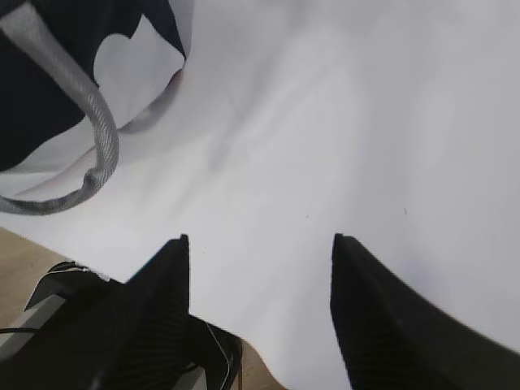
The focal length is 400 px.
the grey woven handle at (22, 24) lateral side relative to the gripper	left
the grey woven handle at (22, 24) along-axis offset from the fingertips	4.6 inches
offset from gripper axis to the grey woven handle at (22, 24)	4.5 inches to the left, 2.4 inches up
